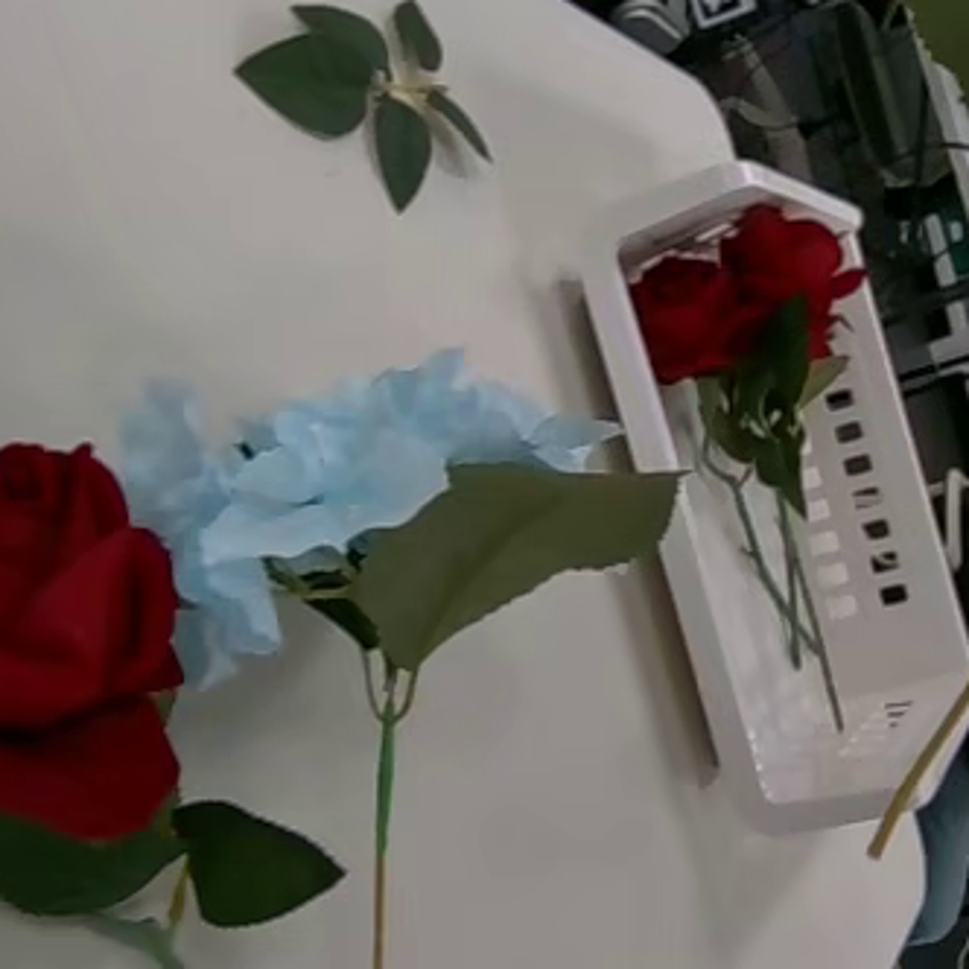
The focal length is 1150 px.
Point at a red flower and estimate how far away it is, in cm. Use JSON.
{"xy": [59, 631], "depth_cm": 25.5}
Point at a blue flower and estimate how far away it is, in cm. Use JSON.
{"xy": [167, 477], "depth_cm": 31.0}
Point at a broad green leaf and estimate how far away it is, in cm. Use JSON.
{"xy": [488, 541], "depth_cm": 29.9}
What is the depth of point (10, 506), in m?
0.258
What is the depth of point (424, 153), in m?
0.550
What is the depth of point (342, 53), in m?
0.505
